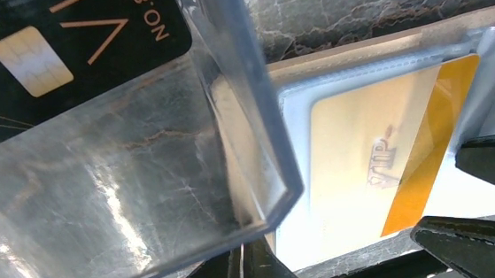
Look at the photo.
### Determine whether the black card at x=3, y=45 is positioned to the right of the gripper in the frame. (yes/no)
no

